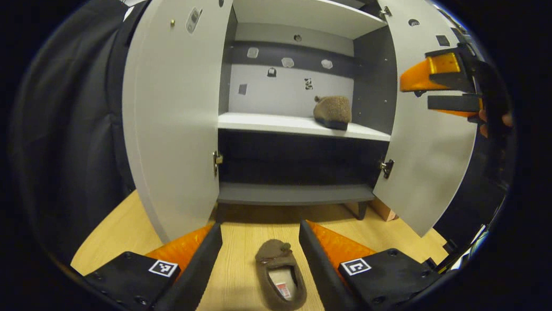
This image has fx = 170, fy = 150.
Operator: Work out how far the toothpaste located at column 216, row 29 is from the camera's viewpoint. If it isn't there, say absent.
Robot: absent
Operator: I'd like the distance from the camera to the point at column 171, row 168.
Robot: 16.0 centimetres
